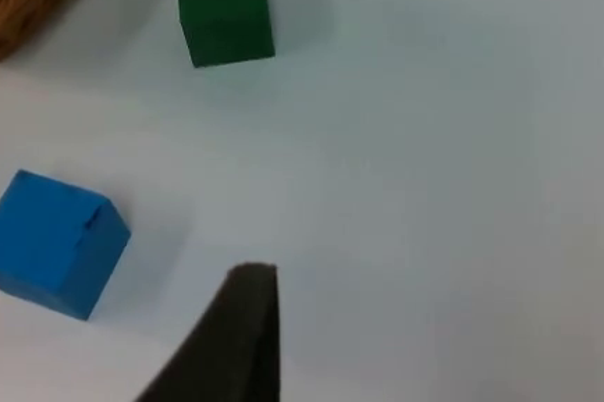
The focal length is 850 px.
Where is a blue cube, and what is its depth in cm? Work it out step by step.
Position in the image: (52, 242)
Opposite edges: (22, 297), (77, 187)
Span in pixels = √((77 − 22)² + (297 − 187)²) = 123 px
Real span ≈ 5.9 cm
Depth = focal length × real span ÷ span in pixels = 850 × 5.9 ÷ 123 = 40.8 cm
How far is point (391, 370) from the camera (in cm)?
39.9
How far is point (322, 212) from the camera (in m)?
0.443
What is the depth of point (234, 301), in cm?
10.4
